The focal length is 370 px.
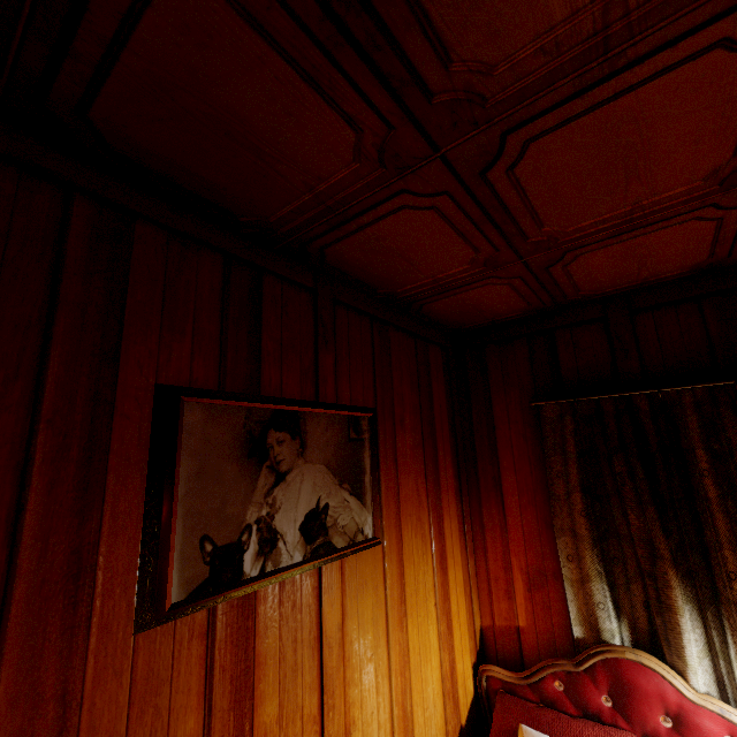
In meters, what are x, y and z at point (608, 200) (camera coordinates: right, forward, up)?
(0.87, 1.34, 0.61)

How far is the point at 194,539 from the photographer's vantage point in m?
1.08

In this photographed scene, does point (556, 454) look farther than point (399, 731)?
Yes

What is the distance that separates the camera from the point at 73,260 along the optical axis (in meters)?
0.97

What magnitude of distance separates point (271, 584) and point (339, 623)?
0.41 m

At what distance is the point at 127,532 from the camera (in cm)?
96

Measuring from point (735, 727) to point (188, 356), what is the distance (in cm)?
265

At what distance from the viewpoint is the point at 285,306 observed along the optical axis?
1532 mm

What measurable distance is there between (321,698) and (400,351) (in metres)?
1.60

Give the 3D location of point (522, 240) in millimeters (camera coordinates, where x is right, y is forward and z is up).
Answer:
(653, 1564, 545)

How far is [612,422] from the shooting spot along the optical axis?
202 cm

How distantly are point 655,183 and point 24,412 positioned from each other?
1.96 metres

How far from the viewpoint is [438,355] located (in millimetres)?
2594

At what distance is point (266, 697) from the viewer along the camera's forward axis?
3.86 ft

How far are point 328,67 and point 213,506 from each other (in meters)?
1.21

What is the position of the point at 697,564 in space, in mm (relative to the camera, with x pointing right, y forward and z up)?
(1591, 1783, -950)

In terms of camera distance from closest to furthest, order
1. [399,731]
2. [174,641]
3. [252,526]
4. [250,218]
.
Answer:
[174,641], [252,526], [250,218], [399,731]

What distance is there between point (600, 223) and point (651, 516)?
1.46m

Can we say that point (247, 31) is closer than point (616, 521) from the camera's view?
Yes

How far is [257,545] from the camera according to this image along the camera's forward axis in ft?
4.04

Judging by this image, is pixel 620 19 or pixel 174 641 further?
pixel 174 641

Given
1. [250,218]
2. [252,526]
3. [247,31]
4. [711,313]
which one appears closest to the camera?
[247,31]

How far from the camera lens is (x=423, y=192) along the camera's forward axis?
1251 mm
